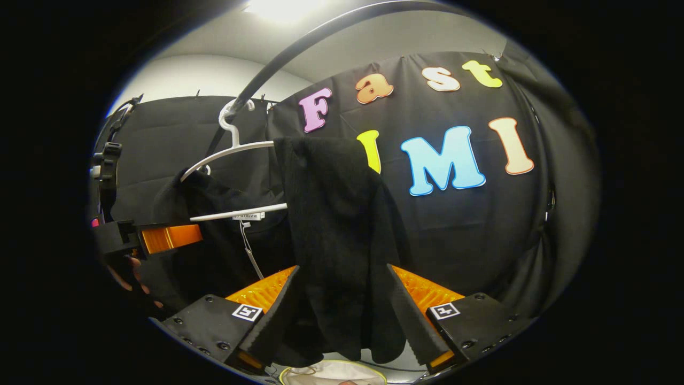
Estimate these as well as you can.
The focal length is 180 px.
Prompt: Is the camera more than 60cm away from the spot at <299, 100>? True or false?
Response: True

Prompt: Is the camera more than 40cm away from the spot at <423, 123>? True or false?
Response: True

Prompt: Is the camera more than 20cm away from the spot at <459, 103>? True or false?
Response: True

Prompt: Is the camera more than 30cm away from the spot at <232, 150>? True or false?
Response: False

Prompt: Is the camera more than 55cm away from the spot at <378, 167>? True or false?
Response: True

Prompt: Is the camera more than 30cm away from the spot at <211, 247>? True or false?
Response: False

